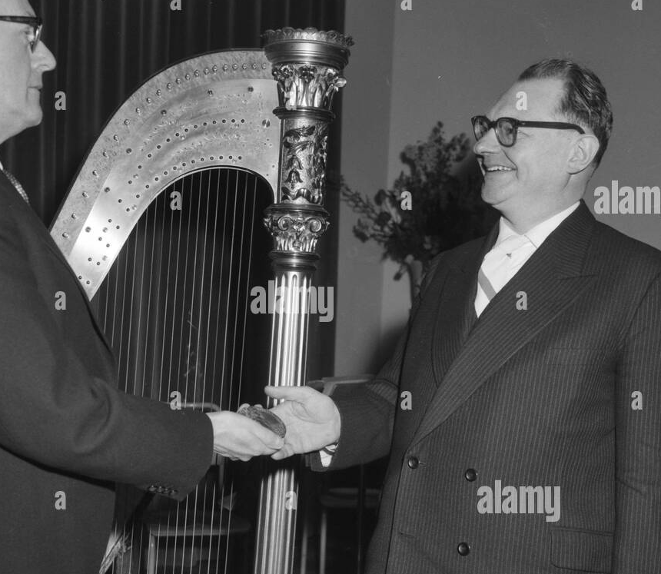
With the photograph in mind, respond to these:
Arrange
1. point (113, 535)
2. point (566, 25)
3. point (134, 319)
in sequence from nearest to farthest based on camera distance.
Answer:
point (113, 535) → point (134, 319) → point (566, 25)

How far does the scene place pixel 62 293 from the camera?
5.25ft

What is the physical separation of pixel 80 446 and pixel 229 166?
632 millimetres

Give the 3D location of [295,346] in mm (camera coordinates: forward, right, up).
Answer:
(1904, -63, -107)

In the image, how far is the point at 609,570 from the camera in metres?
1.71

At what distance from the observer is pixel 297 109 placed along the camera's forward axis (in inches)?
73.8

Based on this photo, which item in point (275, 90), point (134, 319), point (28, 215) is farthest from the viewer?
point (134, 319)

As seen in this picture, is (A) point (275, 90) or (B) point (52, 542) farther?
(A) point (275, 90)

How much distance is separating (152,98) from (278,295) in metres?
0.41

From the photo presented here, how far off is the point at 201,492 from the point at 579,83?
264cm

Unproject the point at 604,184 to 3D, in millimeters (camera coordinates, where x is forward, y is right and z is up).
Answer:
(5580, 1427, 535)

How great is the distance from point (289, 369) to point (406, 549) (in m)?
0.39

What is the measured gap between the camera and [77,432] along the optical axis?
1.51 metres

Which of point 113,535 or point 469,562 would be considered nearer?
point 469,562

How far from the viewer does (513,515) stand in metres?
1.70

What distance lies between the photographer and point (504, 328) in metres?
1.78

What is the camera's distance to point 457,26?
19.3 ft

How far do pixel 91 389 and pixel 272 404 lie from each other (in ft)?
1.75

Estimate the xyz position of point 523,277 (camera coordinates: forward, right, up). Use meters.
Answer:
(1.80, 0.33, 0.02)

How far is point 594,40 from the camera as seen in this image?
219 inches

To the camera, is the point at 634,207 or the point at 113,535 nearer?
the point at 113,535

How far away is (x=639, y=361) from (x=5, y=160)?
302 centimetres

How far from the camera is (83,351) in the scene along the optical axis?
1.64 meters
